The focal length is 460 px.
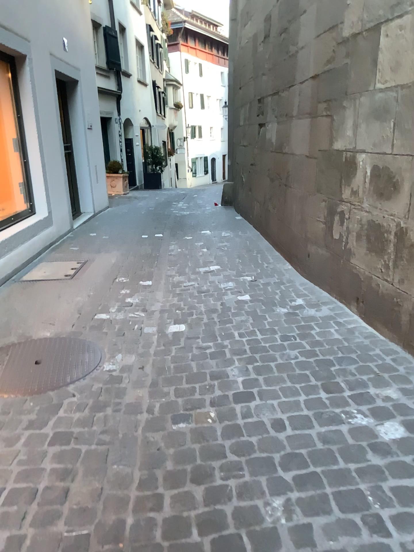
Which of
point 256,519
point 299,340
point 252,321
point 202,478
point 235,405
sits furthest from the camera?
point 252,321

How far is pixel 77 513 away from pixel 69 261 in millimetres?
3368

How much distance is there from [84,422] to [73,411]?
109 millimetres

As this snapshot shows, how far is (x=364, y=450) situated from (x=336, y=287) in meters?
1.66

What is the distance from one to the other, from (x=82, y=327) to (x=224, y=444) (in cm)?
156

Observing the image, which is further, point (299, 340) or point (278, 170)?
point (278, 170)

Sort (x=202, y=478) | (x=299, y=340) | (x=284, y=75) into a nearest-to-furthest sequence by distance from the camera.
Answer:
(x=202, y=478)
(x=299, y=340)
(x=284, y=75)

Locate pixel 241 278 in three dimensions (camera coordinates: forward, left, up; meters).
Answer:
(3.91, -0.30, -0.07)

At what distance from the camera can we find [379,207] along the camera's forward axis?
267 cm

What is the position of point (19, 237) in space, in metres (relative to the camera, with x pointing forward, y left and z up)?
(4.44, 1.80, 0.31)

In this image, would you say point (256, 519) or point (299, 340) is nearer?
point (256, 519)

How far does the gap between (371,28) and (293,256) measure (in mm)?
2038

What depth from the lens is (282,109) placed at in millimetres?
4488

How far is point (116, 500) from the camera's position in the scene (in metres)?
1.60

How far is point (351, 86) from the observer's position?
2.93 metres

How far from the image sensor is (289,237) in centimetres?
438

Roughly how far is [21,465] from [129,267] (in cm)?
276

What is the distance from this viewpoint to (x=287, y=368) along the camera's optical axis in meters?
2.38

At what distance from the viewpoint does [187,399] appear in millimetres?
2195

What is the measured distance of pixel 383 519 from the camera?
56.6 inches

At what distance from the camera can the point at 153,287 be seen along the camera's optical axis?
12.6 feet

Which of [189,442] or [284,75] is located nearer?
[189,442]

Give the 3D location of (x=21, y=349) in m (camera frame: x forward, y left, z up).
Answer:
(2.77, 1.11, -0.48)
